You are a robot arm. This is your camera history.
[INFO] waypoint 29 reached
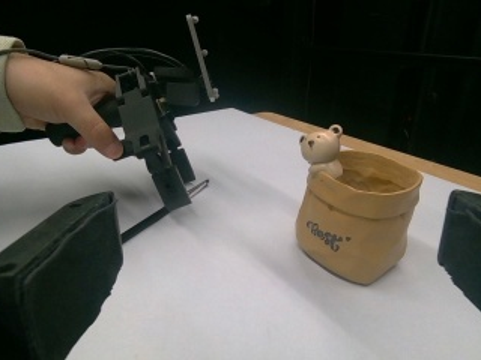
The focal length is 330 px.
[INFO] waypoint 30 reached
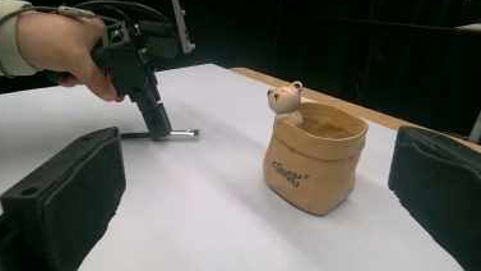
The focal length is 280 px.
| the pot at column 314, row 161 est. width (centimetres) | 8 |
